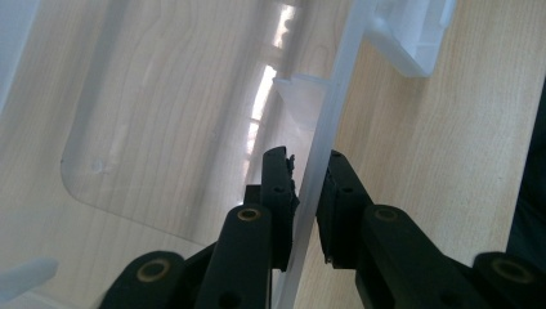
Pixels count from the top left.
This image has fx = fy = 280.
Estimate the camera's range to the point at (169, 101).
Roughly 19.5 centimeters

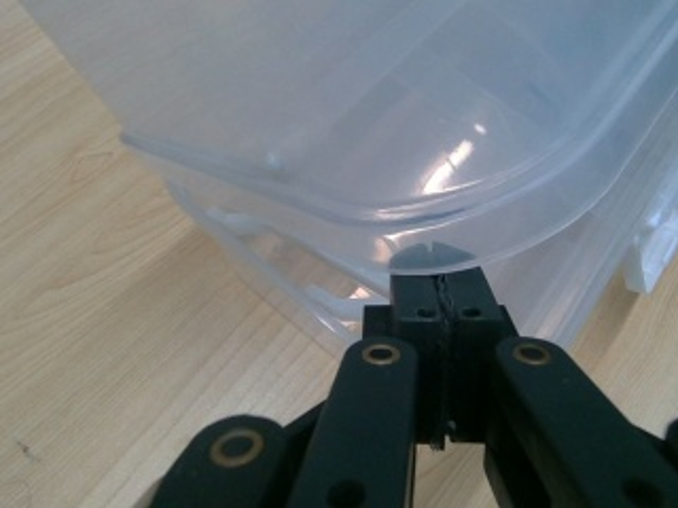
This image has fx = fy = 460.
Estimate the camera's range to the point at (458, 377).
Roughly 8.1 centimeters

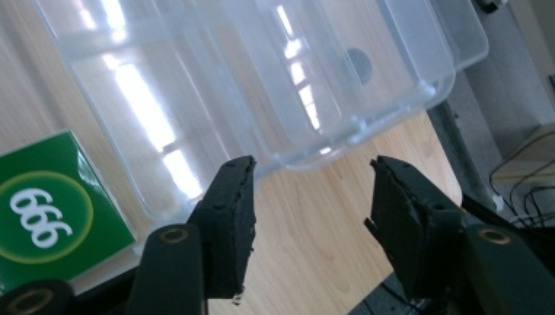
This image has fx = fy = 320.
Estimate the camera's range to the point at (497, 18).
Roughly 163.8 centimeters

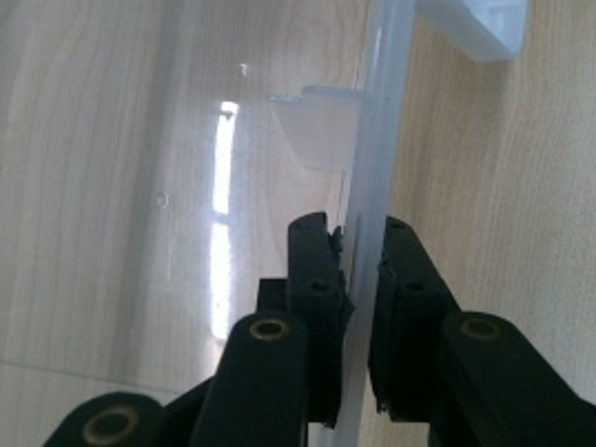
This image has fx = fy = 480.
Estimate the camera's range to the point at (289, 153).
Roughly 18.2 centimeters

